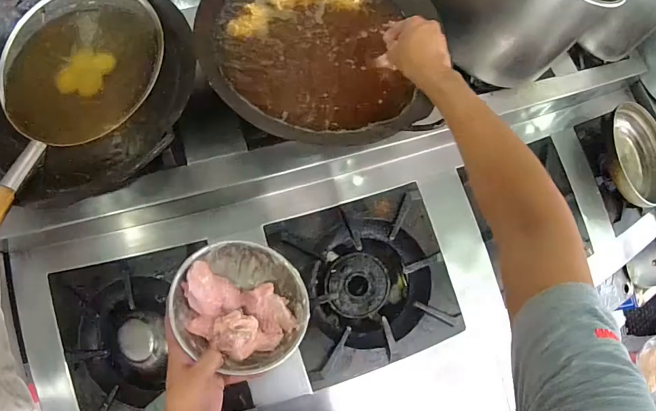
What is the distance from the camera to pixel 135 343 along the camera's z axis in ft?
2.183

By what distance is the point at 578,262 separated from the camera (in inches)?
12.52

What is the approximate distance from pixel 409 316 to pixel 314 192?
31.8cm

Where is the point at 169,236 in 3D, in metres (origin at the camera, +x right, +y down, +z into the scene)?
(-0.290, 0.063, 0.735)

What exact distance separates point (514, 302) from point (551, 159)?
0.663 meters

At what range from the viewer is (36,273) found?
609mm

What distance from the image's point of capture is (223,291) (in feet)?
1.623

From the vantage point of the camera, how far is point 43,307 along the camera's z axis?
23.70 inches

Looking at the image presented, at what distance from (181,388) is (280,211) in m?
0.497

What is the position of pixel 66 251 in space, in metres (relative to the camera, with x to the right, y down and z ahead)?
(-0.454, 0.097, 0.631)

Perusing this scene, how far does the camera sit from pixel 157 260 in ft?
2.224

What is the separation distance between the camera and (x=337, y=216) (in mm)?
757

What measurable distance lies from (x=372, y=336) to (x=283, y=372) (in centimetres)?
16.7

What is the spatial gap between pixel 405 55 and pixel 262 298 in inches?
13.95

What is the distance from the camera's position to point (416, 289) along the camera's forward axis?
0.757m

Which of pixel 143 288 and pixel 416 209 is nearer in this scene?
pixel 143 288

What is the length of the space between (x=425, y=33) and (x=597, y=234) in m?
0.719

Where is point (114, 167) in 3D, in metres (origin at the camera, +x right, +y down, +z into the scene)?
(-0.290, -0.046, 0.516)

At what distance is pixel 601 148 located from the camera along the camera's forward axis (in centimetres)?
91.7
